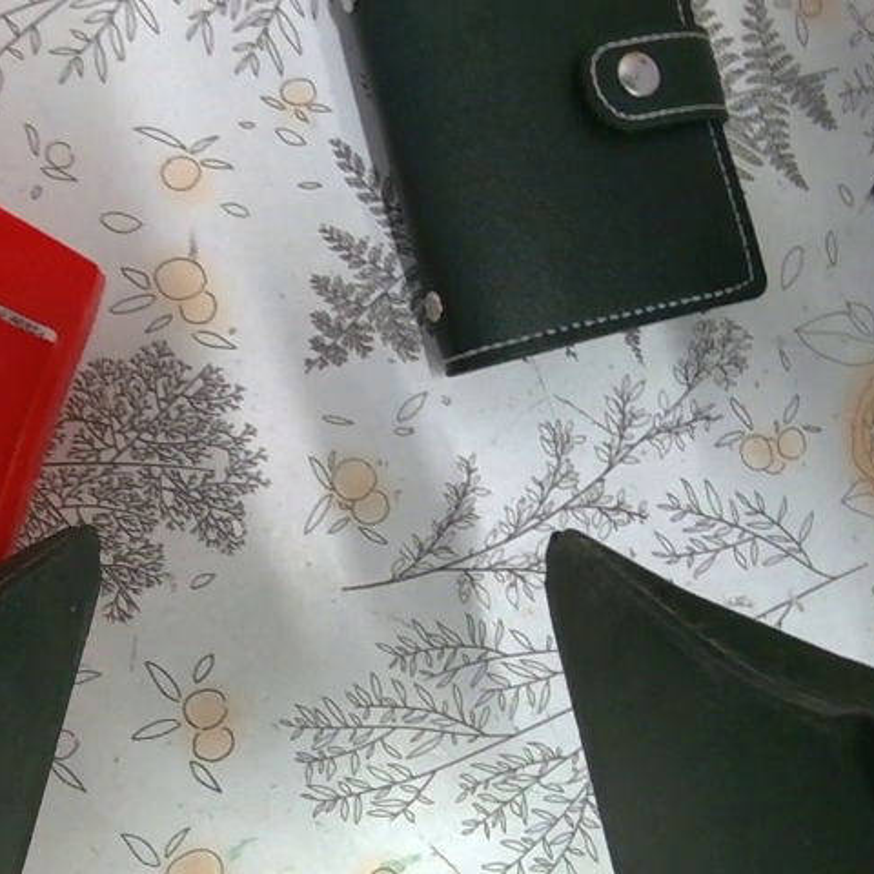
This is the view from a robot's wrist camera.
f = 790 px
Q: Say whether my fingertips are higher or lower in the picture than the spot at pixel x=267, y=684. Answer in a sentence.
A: In the picture, the fingertips appear higher than the spot at pixel x=267, y=684.
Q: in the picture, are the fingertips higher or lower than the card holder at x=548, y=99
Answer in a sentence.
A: In the picture, the fingertips appear lower than the card holder at x=548, y=99.
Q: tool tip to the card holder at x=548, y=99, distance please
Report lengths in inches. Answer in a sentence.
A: I estimate 4.3 inches.
